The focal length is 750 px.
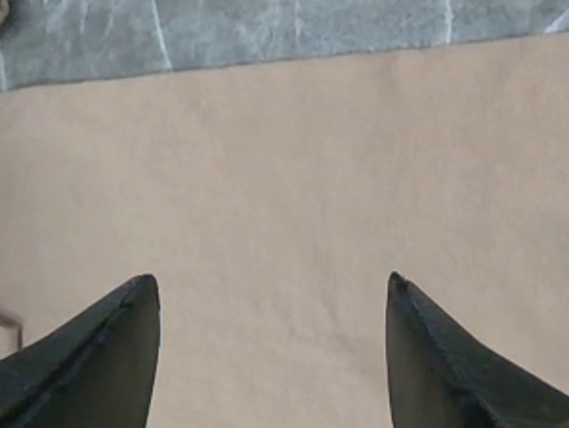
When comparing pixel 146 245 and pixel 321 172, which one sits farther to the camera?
pixel 146 245

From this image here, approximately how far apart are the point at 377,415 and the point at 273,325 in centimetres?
5.8

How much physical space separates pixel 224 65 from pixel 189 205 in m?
0.065

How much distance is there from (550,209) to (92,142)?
8.64 inches

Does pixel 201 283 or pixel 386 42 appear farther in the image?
pixel 201 283

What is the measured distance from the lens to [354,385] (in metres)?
0.312

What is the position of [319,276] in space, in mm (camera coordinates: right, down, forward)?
(15, 26, 314)

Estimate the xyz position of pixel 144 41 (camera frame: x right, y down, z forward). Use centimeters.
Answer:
(-6.5, -8.0, 34.6)

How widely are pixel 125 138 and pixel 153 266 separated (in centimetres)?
6.3

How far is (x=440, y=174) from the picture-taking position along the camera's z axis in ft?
0.926

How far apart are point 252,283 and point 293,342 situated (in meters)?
0.031

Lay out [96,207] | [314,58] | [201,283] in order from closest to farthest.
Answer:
[314,58] → [201,283] → [96,207]

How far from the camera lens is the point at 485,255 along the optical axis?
0.910 feet

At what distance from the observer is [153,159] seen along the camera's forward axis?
0.352 meters

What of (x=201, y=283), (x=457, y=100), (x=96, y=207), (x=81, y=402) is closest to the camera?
(x=81, y=402)

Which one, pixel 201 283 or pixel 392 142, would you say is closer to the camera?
pixel 392 142

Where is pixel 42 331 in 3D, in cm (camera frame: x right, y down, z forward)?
(-13.0, 6.3, 40.6)

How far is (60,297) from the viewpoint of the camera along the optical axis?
1.297 ft

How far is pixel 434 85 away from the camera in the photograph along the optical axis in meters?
0.279

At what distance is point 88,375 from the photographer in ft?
0.337

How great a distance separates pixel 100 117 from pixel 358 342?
0.166m

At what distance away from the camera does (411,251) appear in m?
0.292

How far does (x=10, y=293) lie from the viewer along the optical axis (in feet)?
1.362
